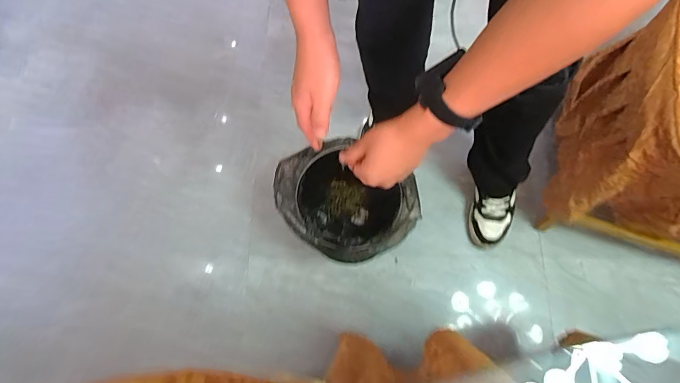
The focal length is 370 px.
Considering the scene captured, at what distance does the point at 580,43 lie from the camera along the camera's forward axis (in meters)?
0.276

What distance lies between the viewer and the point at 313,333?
953 millimetres

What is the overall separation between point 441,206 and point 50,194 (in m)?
1.127

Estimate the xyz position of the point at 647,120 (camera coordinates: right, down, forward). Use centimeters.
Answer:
(56.1, -12.9, 66.7)

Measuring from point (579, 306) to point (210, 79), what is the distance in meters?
1.246

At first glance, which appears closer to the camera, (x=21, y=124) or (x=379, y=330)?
(x=379, y=330)

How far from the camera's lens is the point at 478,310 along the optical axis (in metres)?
0.953

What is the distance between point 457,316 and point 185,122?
3.222 feet

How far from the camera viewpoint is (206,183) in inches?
43.49

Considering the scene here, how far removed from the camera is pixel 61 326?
99.0 centimetres

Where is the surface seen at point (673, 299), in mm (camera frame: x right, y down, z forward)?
(832, 271, 906)

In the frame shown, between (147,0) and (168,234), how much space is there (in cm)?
93.1

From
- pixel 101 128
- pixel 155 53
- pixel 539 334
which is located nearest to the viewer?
pixel 539 334

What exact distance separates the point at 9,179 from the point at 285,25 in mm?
948

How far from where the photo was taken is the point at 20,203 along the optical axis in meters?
1.078

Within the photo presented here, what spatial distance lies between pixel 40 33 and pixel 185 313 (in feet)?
3.644

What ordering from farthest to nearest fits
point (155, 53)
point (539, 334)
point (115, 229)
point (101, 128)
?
point (155, 53), point (101, 128), point (115, 229), point (539, 334)

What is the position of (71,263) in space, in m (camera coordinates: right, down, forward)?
(-0.730, 0.197, 1.014)

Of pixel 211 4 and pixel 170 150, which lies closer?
pixel 170 150

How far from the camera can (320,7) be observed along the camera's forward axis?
41.6 centimetres

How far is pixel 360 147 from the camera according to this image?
50.6cm

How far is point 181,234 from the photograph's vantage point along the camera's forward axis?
1054mm

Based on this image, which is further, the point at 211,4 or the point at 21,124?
the point at 211,4
